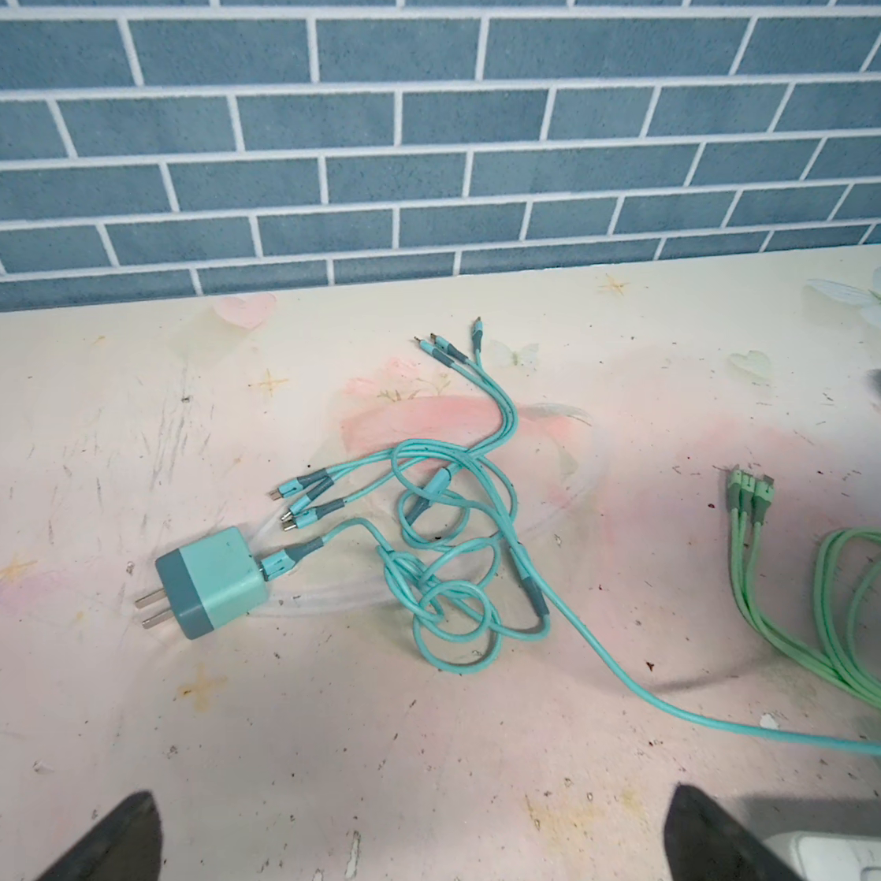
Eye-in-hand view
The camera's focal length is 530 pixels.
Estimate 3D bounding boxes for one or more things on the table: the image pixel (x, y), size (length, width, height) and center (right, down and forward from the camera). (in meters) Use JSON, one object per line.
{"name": "teal charger adapter", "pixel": [210, 582], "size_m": [0.095, 0.036, 0.031], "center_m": [-0.109, 0.070, 0.276]}

